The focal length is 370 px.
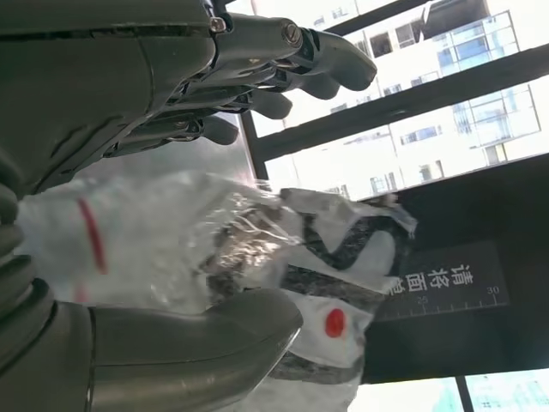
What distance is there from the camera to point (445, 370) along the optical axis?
256mm

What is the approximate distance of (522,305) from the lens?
0.783 ft

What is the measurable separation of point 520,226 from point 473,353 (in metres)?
0.091

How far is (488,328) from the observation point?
24.6 centimetres

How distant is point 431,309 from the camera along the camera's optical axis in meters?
0.257

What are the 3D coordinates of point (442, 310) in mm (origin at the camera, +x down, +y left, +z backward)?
(72, -116, -255)

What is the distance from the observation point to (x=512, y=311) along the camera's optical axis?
241 mm

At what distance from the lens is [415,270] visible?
259 millimetres

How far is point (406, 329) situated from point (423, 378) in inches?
1.47

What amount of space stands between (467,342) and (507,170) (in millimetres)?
118

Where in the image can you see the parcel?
(188, 249)

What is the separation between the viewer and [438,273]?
0.254 meters

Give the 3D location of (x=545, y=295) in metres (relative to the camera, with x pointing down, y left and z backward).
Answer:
(0.057, -0.172, -0.234)

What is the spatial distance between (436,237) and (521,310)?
7.0 centimetres

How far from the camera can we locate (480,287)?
24.6cm
